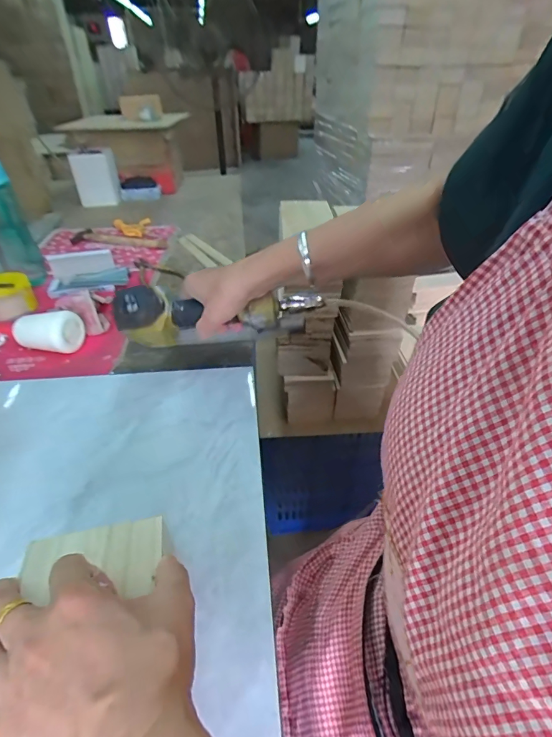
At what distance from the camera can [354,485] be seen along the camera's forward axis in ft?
3.41

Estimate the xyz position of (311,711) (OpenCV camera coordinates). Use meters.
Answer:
(0.028, 0.272, 0.310)

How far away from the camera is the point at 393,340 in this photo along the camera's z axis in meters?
0.73

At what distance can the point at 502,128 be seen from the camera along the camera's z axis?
0.26 meters

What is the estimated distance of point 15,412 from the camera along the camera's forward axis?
49.2cm

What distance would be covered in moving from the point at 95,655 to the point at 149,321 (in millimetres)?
342

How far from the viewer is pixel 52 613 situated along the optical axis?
0.696ft

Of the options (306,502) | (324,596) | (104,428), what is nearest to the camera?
(324,596)

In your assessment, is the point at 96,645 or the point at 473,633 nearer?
the point at 473,633

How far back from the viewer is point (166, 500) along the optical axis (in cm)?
39.1

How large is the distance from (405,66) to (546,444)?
81.77 inches

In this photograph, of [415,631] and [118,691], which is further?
[118,691]

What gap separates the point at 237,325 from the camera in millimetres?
505

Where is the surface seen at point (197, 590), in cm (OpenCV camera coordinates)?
(-6.6, 18.8, 33.2)

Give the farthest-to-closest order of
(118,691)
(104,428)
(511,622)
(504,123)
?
(104,428) → (504,123) → (118,691) → (511,622)

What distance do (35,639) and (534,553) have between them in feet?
0.80

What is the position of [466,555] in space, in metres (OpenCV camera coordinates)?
(0.066, 0.065, 0.136)

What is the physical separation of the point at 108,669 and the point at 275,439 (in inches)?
25.30

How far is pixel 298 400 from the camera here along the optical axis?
32.16 inches

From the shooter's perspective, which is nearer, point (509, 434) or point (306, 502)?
point (509, 434)

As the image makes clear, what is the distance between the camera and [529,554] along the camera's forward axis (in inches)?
4.30

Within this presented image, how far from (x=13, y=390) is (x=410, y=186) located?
76.03 inches

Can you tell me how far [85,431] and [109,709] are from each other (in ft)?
1.10
